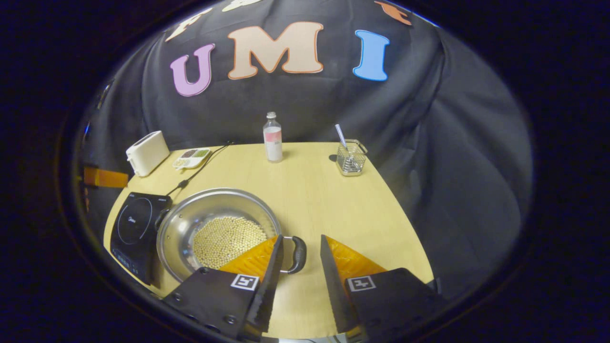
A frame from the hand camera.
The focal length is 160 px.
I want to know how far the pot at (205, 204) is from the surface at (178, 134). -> Best guess: 25.9 in.
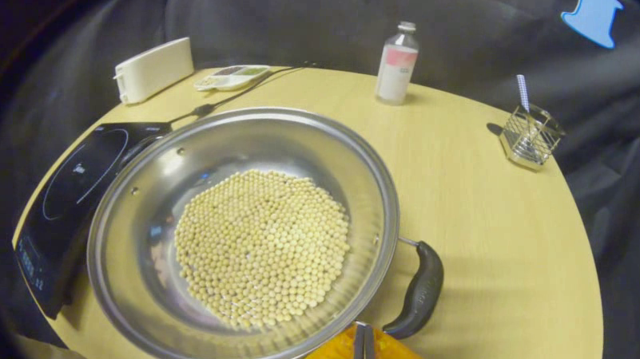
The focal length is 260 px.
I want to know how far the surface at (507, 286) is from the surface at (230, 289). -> Best guess: 10.2 in.
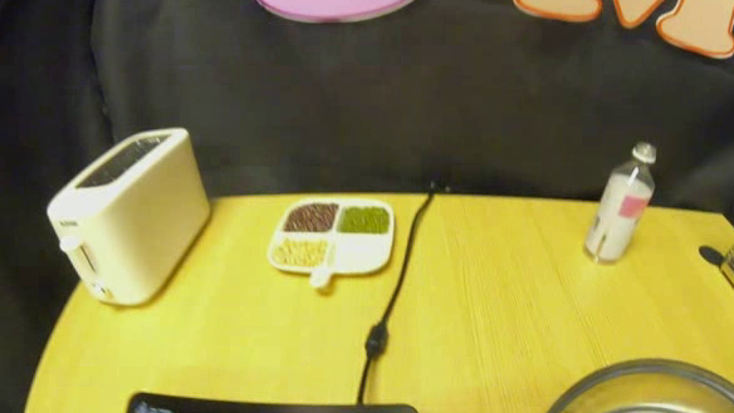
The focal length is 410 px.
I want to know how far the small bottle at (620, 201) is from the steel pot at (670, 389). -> Best guess: 10.8 in.
